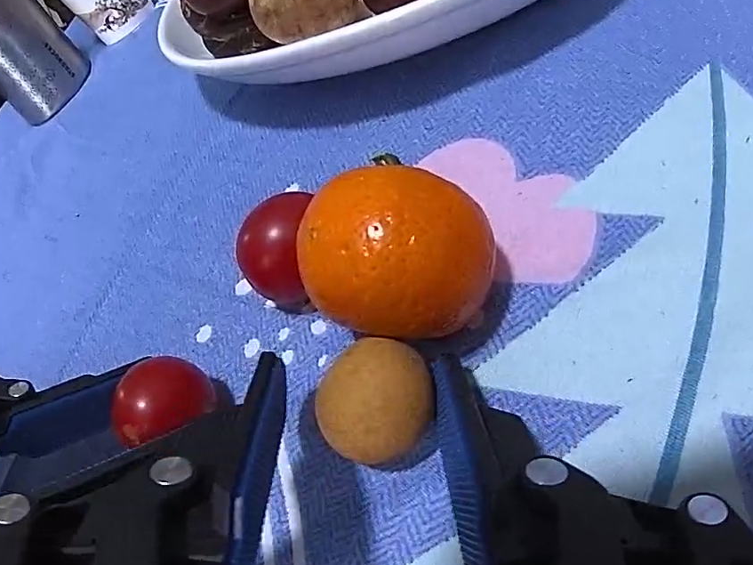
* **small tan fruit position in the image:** column 373, row 400
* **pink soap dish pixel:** no pink soap dish visible
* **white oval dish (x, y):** column 403, row 43
